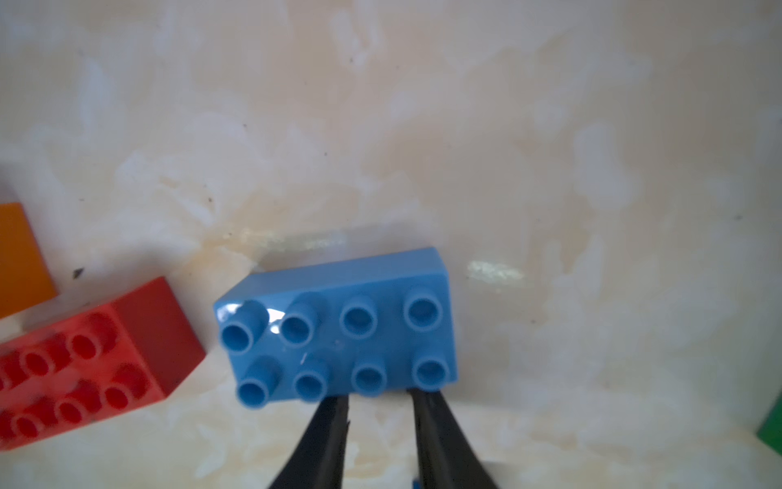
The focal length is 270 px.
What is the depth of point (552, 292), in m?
0.088
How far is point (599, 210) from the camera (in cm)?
8.2
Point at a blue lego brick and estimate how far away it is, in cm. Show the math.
Location: (338, 328)
Edge pixels: (226, 349), (452, 316)
Span in the image = sqrt((452 - 226)^2 + (349 - 316)^2) = 228 px
Actual span: about 5.8 cm
Distance from the camera = focal length * actual span / span in the image = 270 * 5.8 / 228 = 6.9 cm
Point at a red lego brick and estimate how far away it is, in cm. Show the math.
Location: (104, 362)
Edge pixels: (67, 318), (109, 417)
Span in the image = sqrt((109 - 67)^2 + (417 - 318)^2) = 108 px
Actual span: about 2.9 cm
Distance from the camera = focal length * actual span / span in the image = 270 * 2.9 / 108 = 7.2 cm
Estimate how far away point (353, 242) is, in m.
0.087
